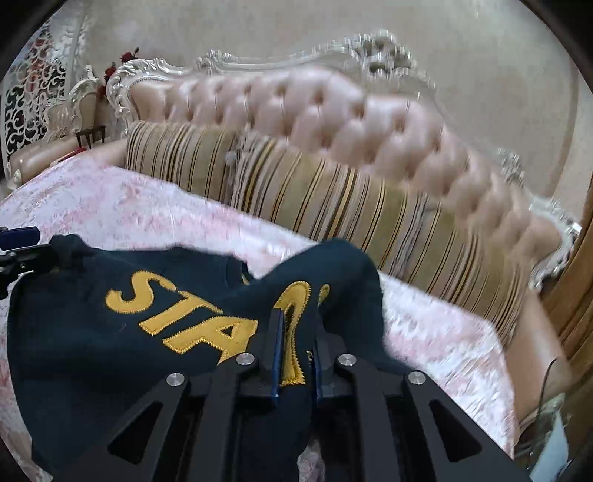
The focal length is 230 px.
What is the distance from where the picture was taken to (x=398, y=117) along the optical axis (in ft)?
1.882

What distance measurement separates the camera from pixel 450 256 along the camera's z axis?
20.71 inches

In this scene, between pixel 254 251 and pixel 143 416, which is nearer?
pixel 143 416

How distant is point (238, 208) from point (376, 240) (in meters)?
0.376

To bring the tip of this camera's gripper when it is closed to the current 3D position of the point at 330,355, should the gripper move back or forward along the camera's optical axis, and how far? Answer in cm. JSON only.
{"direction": "back", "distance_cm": 4.3}

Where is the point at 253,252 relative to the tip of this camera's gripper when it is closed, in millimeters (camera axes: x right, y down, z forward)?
(-55, -43, 183)

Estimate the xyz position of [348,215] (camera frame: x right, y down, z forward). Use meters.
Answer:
(0.136, -0.101, 0.540)

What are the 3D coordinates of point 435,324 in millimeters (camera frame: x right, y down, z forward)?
(213, 101, 285)

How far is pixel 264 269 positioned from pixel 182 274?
0.106 metres

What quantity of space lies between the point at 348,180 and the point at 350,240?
15.6cm

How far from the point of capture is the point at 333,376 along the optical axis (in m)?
0.076

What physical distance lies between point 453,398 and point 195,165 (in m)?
0.784

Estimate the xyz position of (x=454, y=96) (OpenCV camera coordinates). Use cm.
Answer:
(63.5, -62.9, 55.5)

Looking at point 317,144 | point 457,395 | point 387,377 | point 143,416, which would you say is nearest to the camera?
point 143,416

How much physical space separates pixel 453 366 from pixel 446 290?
1.237 ft

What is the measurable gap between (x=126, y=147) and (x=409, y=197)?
1020 millimetres

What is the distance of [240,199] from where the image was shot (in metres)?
0.603

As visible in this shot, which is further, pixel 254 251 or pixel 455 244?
pixel 455 244

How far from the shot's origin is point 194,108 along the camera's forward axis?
683mm

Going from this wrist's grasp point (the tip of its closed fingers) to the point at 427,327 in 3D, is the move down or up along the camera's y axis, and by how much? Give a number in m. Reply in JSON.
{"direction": "down", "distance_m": 0.065}

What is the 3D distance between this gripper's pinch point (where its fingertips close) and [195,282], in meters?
0.141

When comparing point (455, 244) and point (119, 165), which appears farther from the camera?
point (119, 165)

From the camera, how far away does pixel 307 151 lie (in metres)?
0.650

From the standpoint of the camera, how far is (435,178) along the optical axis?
0.582m

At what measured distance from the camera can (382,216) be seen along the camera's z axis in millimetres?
531

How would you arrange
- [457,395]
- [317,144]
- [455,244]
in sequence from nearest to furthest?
[457,395]
[455,244]
[317,144]

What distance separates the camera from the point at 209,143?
0.586 meters
